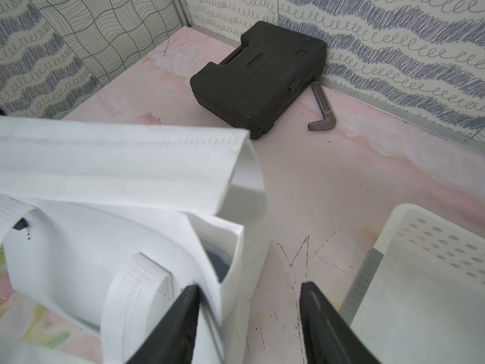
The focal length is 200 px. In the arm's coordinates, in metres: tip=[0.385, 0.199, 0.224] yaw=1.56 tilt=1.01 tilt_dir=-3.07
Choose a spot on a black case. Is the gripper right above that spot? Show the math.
Black case: pixel (248, 89)
Spot straight below the gripper: (268, 304)
Error right in the image ≈ -0.021 m
Error up in the image ≈ 0.319 m
Image right, in the arm's axes = (cos(yaw), sin(yaw)) = (cos(1.56), sin(1.56)) = (0.011, 1.000)
Image up, in the arm's axes = (-sin(yaw), cos(yaw)) = (-1.000, 0.011)
Move = error right * image right + error up * image up = -0.021 * (0.011, 1.000) + 0.319 * (-1.000, 0.011) = (-0.319, -0.017) m
New position = tip + move = (0.385, 0.199) + (-0.319, -0.017) = (0.066, 0.182) m
Distance to move = sqrt((-0.319)^2 + (-0.017)^2) = 0.319 m
Lined up (within 0.02 m)? 0.319 >= 0.02, so no
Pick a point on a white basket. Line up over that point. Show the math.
White basket: pixel (448, 304)
Spot straight below the gripper: (268, 304)
Error right in the image ≈ 0.212 m
Error up in the image ≈ 0.000 m
Image right, in the arm's axes = (cos(yaw), sin(yaw)) = (cos(1.56), sin(1.56)) = (0.011, 1.000)
Image up, in the arm's axes = (-sin(yaw), cos(yaw)) = (-1.000, 0.011)
Move = error right * image right + error up * image up = 0.212 * (0.011, 1.000) + 0.000 * (-1.000, 0.011) = (0.002, 0.212) m
New position = tip + move = (0.385, 0.199) + (0.002, 0.212) = (0.387, 0.411) m
Distance to move = sqrt(0.002^2 + 0.212^2) = 0.212 m
Already lined up (within 0.02 m)? 0.212 >= 0.02, so no
